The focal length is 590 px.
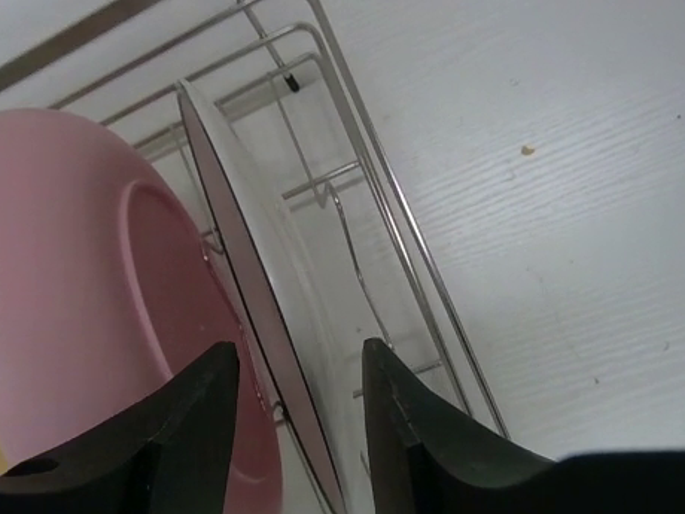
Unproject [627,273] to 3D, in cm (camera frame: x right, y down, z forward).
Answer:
(14.3, 0.8, 29.9)

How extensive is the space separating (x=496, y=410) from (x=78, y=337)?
0.23m

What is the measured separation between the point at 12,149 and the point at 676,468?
0.17 m

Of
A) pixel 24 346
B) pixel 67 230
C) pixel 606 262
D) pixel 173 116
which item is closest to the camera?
pixel 24 346

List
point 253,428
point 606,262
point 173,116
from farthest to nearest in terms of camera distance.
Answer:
point 173,116, point 606,262, point 253,428

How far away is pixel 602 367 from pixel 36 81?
1.201 ft

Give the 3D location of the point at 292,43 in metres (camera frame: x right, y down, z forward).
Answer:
(-0.028, -0.119, 0.332)

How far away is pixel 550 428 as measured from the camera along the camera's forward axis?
0.30m

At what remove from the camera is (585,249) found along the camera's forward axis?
0.30 metres

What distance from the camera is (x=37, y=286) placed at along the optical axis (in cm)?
14.3

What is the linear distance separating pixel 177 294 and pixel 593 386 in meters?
0.21

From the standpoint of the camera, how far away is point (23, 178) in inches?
6.13

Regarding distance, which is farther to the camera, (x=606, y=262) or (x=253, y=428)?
(x=606, y=262)

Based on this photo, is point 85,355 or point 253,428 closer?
point 85,355

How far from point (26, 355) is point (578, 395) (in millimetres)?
261

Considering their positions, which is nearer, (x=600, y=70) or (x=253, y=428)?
(x=253, y=428)

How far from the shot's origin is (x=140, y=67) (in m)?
0.35

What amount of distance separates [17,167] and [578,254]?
0.26 m

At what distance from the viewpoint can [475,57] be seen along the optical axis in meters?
0.32

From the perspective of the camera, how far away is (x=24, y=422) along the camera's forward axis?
0.13 meters

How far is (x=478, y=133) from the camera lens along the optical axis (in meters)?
0.31

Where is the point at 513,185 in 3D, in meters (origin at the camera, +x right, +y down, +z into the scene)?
(0.088, -0.037, 0.310)

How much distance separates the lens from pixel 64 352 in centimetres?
14.1
